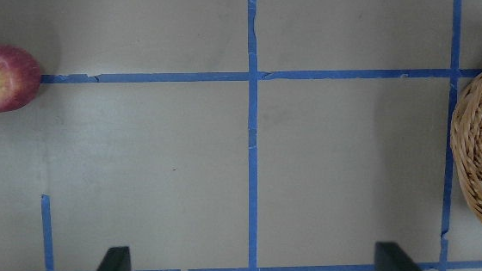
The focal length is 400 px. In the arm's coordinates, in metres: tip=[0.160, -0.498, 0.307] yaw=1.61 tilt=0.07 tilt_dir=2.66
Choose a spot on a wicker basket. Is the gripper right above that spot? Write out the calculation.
Wicker basket: at (472, 130)
Where the gripper would land: (224, 147)
Error right in the image ≈ 0.248 m
Error up in the image ≈ 0.021 m
Image right, in the arm's axes = (cos(yaw), sin(yaw)) = (cos(1.61), sin(1.61)) = (-0.039, 0.999)
Image up, in the arm's axes = (-sin(yaw), cos(yaw)) = (-0.999, -0.039)
Move = error right × image right + error up × image up = 0.248 × (-0.039, 0.999) + 0.021 × (-0.999, -0.039) = (-0.031, 0.247) m
New position = tip + move = (0.160, -0.498) + (-0.031, 0.247) = (0.129, -0.251) m
Distance to move = √((-0.031)² + 0.247²) = 0.249 m
Lined up (within 0.02 m)? 0.249 ≥ 0.02, so no
